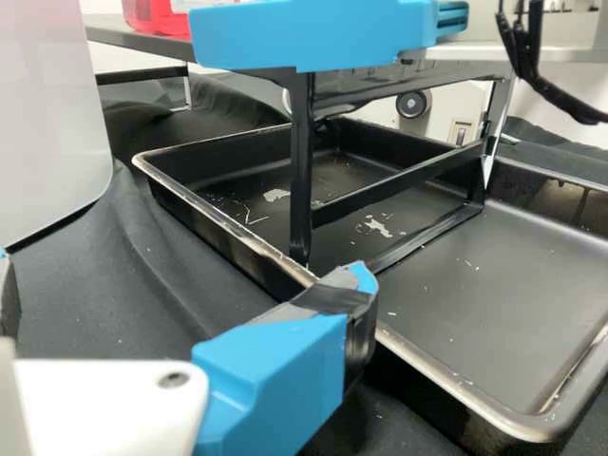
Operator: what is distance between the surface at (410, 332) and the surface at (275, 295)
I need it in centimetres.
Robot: roughly 9.2 cm
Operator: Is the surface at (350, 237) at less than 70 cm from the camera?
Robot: yes
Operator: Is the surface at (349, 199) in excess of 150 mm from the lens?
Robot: yes
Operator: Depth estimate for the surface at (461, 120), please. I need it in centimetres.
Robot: Close to 54.0 cm.
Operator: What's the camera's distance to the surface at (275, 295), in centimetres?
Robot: 29.0 cm or so.
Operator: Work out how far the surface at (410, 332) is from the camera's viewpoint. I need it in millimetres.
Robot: Around 268 mm.
